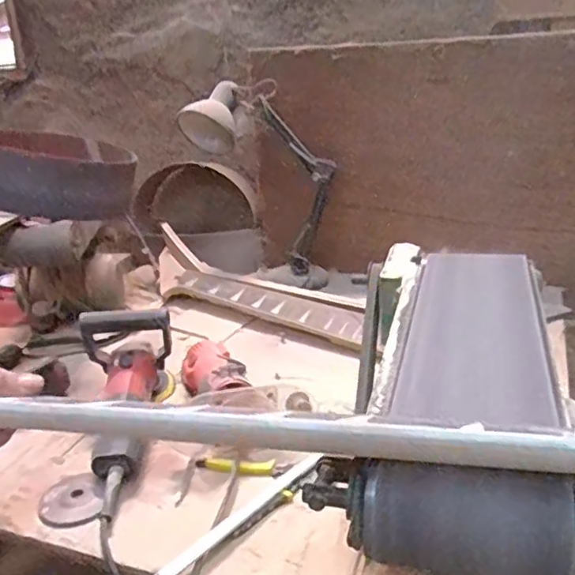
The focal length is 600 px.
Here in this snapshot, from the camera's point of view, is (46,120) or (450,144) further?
(46,120)

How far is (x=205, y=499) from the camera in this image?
704 mm

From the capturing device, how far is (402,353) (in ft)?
1.494

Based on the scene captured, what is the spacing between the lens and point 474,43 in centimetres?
104.5

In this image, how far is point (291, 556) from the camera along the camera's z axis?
619 millimetres

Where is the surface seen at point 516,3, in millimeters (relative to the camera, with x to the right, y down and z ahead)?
(464, -576, 1211)

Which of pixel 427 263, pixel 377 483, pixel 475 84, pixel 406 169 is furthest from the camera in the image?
pixel 406 169

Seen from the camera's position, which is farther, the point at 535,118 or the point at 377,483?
the point at 535,118

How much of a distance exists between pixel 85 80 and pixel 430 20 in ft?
2.747

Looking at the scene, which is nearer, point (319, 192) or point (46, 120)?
point (319, 192)

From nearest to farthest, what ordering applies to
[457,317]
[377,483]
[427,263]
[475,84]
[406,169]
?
[377,483], [457,317], [427,263], [475,84], [406,169]

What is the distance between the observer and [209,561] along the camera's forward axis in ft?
2.045

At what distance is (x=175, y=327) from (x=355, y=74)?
0.598 m

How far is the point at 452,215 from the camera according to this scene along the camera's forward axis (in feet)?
3.980

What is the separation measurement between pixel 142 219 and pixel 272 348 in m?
0.648

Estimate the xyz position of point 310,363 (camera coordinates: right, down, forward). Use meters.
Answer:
(0.039, 0.127, 0.993)

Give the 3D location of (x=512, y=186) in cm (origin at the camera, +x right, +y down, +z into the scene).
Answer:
(43.8, -19.6, 116.3)

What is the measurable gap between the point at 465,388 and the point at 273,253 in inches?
38.49

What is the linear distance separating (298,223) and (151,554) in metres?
0.806

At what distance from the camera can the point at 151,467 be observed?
764 mm

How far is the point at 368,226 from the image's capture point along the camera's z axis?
49.72 inches

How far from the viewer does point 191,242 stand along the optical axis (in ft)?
4.890

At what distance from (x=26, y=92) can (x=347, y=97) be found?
87.1 cm
